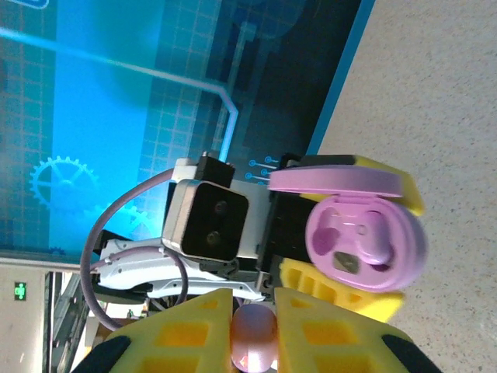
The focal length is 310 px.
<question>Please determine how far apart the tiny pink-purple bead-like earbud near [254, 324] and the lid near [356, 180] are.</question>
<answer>Best guess: 6 centimeters.</answer>
